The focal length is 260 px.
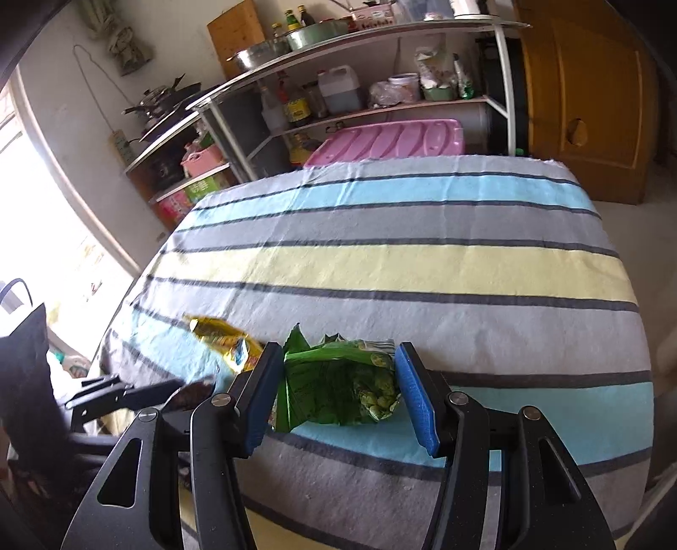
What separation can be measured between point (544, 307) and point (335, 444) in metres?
0.146

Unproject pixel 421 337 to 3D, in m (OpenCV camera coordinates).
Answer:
(0.049, 0.030, 0.143)

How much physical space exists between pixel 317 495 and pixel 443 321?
121 mm

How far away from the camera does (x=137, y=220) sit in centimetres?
109.6

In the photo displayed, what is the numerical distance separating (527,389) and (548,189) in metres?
0.195

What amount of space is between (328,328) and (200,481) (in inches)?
5.14

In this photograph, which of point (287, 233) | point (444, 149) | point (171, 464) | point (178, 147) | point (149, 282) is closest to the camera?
point (171, 464)

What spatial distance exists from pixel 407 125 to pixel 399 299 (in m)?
0.935

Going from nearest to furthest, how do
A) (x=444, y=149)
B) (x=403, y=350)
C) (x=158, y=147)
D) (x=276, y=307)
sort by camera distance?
1. (x=403, y=350)
2. (x=276, y=307)
3. (x=444, y=149)
4. (x=158, y=147)

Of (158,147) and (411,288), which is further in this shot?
(158,147)

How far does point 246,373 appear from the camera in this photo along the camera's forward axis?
9.4 cm

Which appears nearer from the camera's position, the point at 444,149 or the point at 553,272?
the point at 553,272

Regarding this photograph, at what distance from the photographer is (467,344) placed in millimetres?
129

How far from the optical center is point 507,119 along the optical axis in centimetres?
56.6

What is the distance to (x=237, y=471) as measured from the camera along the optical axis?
0.395ft

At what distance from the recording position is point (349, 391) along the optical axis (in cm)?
11.6

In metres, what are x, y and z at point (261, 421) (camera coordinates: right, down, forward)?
(-0.026, 0.048, 0.080)

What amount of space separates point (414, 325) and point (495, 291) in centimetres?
5.8

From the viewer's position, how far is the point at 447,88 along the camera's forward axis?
717 mm

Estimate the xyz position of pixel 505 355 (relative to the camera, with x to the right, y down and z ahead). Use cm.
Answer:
(9.2, 3.8, 11.6)

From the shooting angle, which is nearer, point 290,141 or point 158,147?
point 158,147

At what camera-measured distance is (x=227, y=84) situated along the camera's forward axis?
630mm

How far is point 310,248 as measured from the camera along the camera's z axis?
225 mm
